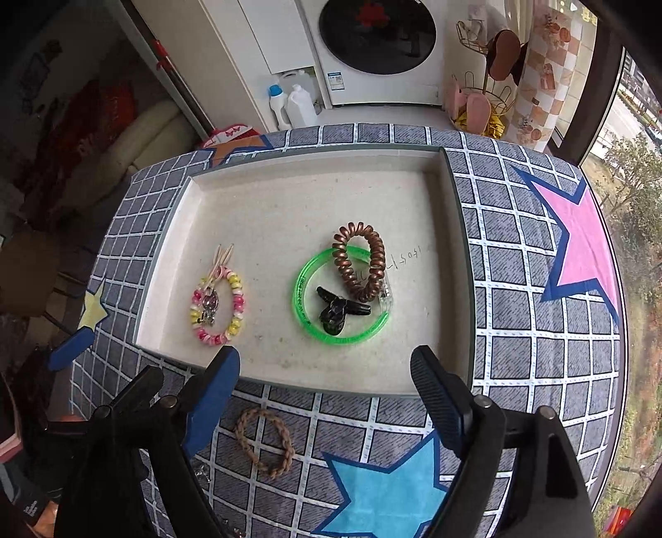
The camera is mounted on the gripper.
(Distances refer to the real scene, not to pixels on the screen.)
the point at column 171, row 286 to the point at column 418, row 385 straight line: 10.4in
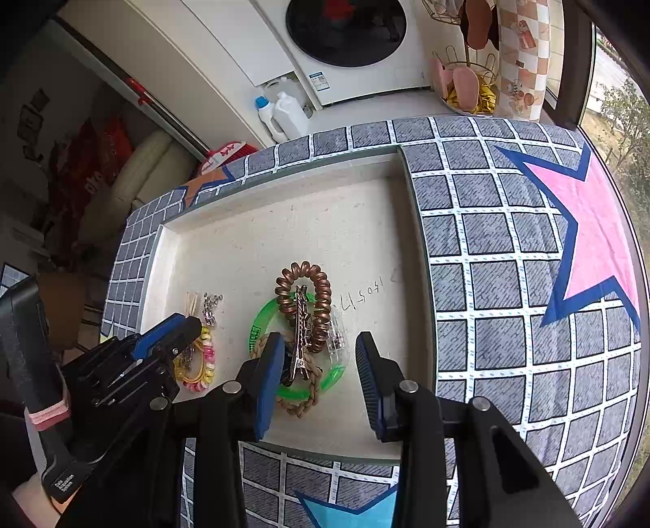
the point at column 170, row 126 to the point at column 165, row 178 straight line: 10.4in
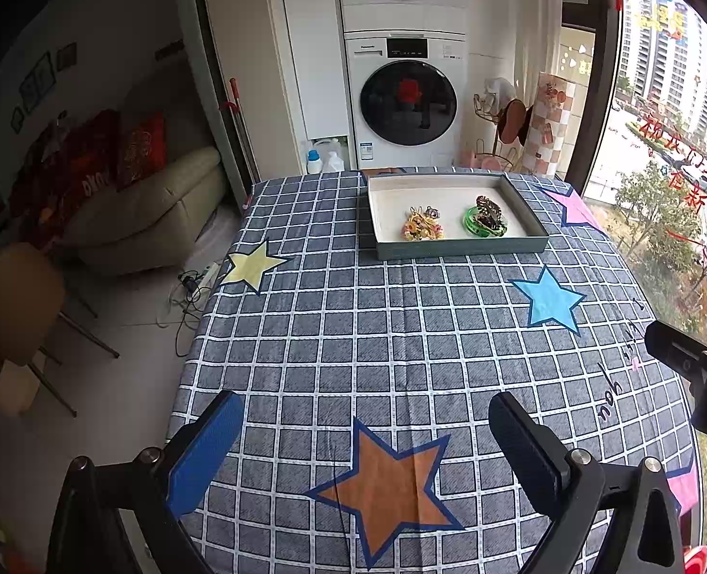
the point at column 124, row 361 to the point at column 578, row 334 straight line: 61.7in
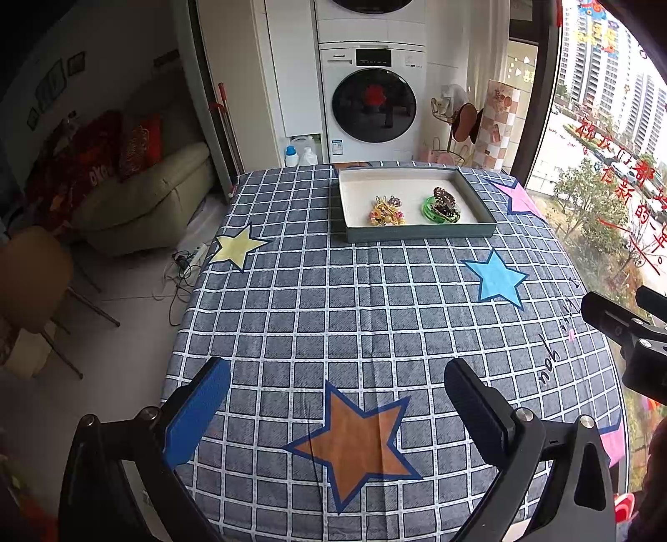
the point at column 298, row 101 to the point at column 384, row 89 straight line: 20.2in
